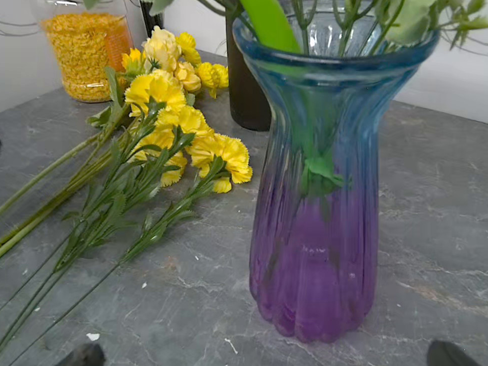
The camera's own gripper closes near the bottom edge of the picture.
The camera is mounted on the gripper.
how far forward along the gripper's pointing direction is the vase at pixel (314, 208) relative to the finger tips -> About 10.6 centimeters.
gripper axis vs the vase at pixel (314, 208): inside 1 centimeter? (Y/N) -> N.
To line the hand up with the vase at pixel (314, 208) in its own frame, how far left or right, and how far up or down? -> Right by 2.8 centimeters, down by 2.1 centimeters.
